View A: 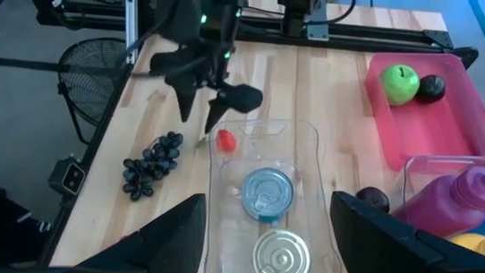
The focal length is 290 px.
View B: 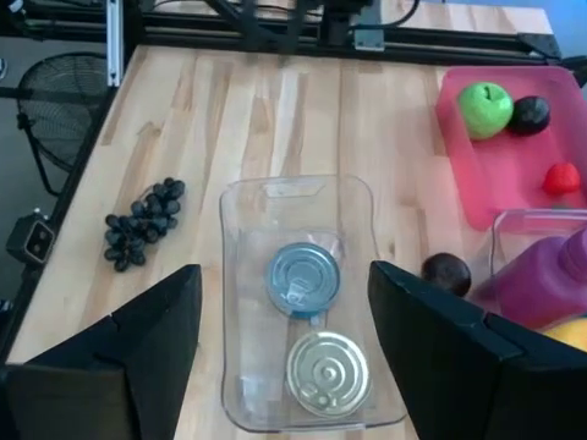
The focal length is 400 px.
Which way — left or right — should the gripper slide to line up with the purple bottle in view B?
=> right
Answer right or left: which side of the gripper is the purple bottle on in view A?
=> right
